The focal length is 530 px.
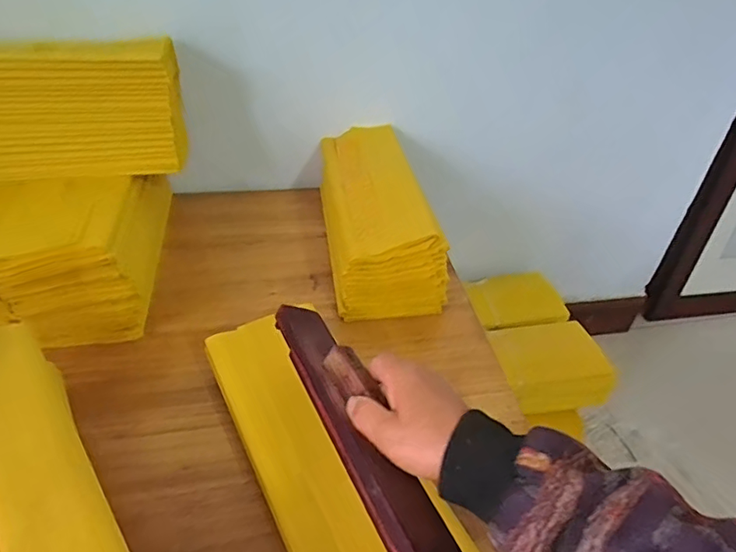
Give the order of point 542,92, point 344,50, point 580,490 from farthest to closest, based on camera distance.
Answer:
point 344,50
point 542,92
point 580,490

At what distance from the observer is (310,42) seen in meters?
1.499

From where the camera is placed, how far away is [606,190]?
1165mm

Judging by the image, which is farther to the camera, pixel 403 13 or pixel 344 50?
pixel 344 50

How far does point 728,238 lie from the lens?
4.069 ft

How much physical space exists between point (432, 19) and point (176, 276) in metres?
0.967

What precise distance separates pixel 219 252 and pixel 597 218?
879mm

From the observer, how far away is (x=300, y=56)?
1529mm

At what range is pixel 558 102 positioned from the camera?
1.162 metres

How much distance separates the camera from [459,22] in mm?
1266

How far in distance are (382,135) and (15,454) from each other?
634 millimetres

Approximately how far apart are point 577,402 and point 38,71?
0.883 meters

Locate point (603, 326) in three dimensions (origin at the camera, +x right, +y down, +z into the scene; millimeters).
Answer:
(582, 126, 1305)

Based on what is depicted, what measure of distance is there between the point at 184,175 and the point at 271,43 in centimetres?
86.9

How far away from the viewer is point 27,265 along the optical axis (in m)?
0.519

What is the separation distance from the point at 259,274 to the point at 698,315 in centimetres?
119.9

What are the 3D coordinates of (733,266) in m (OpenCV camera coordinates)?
(0.885, -0.024, 1.278)

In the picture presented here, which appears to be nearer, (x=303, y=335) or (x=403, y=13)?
(x=303, y=335)

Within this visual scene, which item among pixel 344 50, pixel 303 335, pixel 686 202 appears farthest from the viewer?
pixel 344 50

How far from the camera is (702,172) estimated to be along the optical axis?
1021mm

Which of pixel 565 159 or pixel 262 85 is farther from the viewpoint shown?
pixel 262 85

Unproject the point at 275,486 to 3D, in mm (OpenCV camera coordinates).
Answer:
(-77, 175, 440)

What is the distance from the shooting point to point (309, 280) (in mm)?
701
